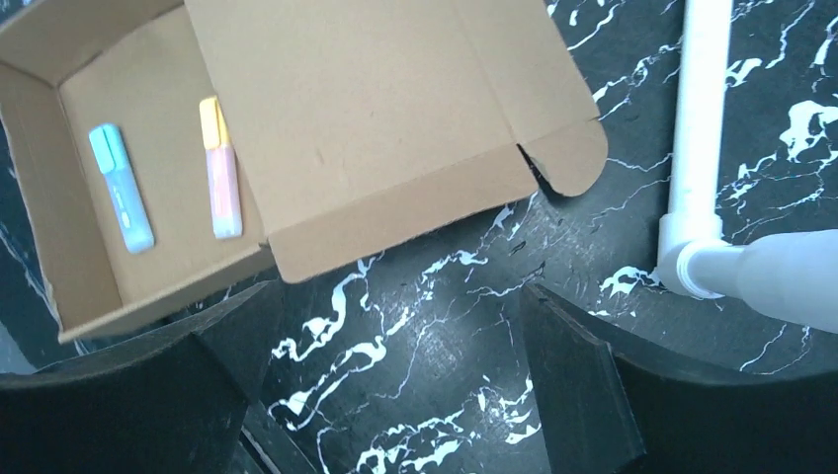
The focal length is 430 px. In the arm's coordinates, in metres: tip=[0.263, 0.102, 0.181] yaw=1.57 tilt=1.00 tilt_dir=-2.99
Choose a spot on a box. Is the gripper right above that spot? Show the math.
Box: pixel (391, 98)
Going straight down, the gripper lands at: (457, 289)
Gap right in the picture: about -0.039 m
Gap up in the picture: about 0.132 m
Picture right, in the arm's axes = (cos(yaw), sin(yaw)) = (cos(1.57), sin(1.57)) = (0.001, 1.000)
Picture up, in the arm's axes = (-sin(yaw), cos(yaw)) = (-1.000, 0.001)
Move = gap right * picture right + gap up * picture up = -0.039 * (0.001, 1.000) + 0.132 * (-1.000, 0.001) = (-0.132, -0.039) m
Target = tip + move = (0.263, 0.102) + (-0.132, -0.039) = (0.131, 0.063) m
Distance to move = sqrt((-0.132)^2 + (-0.039)^2) = 0.138 m
Lined up (within 0.02 m)? 0.138 >= 0.02, so no
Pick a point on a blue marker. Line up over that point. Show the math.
Blue marker: pixel (106, 137)
Going straight down, the gripper lands at: (457, 289)
Gap right in the picture: about -0.304 m
Gap up in the picture: about 0.132 m
Picture right, in the arm's axes = (cos(yaw), sin(yaw)) = (cos(1.57), sin(1.57)) = (0.001, 1.000)
Picture up, in the arm's axes = (-sin(yaw), cos(yaw)) = (-1.000, 0.001)
Move = gap right * picture right + gap up * picture up = -0.304 * (0.001, 1.000) + 0.132 * (-1.000, 0.001) = (-0.132, -0.304) m
Target = tip + move = (0.263, 0.102) + (-0.132, -0.304) = (0.131, -0.202) m
Distance to move = sqrt((-0.132)^2 + (-0.304)^2) = 0.331 m
Lined up to begin with (within 0.02 m)? 0.331 >= 0.02, so no
